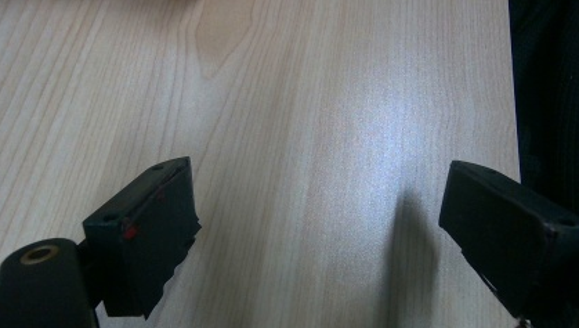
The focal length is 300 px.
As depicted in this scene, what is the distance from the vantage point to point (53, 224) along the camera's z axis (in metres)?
0.104

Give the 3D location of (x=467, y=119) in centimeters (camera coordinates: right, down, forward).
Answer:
(7.2, -1.8, 12.1)

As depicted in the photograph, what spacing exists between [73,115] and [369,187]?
0.117 metres

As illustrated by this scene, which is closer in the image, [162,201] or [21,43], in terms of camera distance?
[162,201]

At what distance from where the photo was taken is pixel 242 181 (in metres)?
0.110

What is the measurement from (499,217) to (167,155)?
0.346 feet

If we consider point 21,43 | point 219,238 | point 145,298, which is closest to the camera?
point 145,298

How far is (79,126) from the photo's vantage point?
0.115 m

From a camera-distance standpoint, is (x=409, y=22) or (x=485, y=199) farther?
(x=409, y=22)

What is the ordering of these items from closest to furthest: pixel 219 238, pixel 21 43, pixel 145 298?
pixel 145 298 < pixel 219 238 < pixel 21 43

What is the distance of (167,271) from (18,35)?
0.128 metres

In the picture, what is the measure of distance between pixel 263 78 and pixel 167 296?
0.088 metres

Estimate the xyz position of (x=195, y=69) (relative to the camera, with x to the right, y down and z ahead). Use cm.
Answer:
(-3.9, -3.9, 12.4)

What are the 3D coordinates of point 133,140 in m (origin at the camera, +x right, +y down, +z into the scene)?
(-0.060, -0.009, 0.114)

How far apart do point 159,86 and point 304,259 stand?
0.088 meters

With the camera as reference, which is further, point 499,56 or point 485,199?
point 499,56

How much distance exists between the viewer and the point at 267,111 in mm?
119

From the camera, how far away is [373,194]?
0.110 metres

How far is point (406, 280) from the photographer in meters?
0.101

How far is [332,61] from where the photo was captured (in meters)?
0.127

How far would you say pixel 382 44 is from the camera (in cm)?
13.0

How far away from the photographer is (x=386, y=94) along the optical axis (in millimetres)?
123

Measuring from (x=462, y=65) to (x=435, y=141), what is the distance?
39 mm
